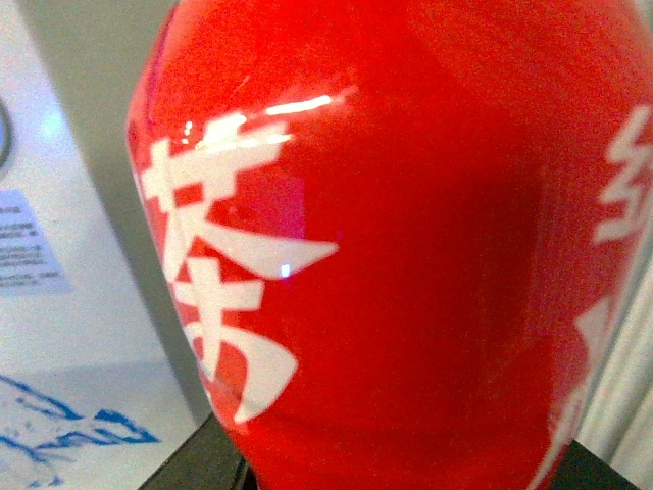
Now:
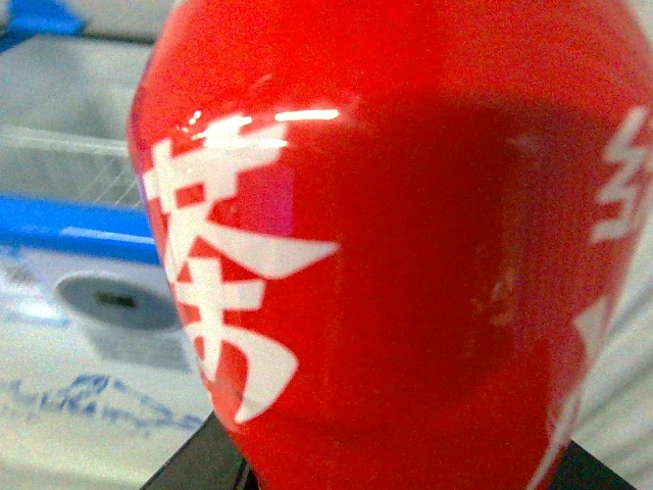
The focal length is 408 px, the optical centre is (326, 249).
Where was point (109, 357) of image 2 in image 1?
out of view
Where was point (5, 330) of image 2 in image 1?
out of view
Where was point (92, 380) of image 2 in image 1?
out of view
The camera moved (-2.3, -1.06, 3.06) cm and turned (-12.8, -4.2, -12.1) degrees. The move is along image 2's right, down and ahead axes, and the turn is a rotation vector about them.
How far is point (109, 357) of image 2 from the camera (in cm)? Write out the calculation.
Match in image 1: out of view, so can't triangulate
Depth: about 42.6 cm
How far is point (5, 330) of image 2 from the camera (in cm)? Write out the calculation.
Match in image 1: out of view, so can't triangulate
Depth: about 41.9 cm
